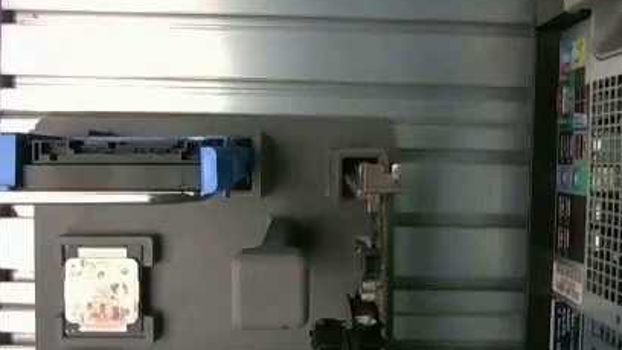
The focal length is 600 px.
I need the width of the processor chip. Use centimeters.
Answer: About 4.4 centimetres.
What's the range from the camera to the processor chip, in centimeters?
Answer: About 35.0 centimetres.
